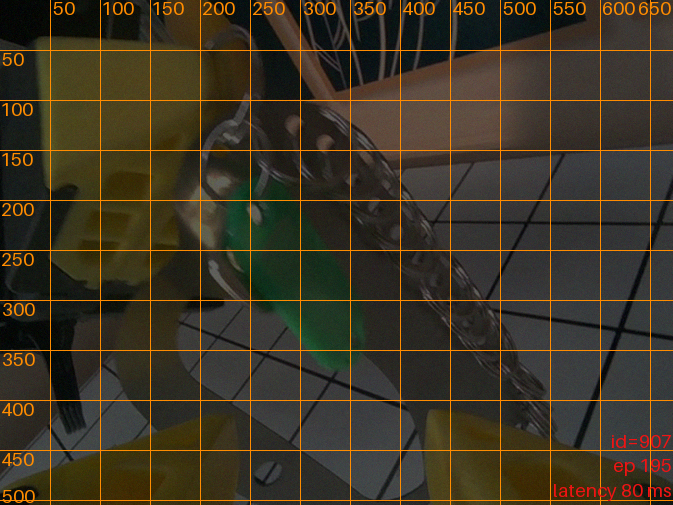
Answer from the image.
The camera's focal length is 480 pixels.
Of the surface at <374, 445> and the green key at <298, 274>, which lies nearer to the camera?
The green key at <298, 274>

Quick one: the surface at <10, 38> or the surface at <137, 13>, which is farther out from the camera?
The surface at <137, 13>

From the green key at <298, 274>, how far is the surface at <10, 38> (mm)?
131 mm

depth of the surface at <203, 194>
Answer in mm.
99 mm

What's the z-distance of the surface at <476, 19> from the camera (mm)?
456 mm

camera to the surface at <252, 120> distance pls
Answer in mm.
98 mm

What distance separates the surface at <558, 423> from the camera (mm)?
292 mm

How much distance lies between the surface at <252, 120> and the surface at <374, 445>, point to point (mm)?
302 mm

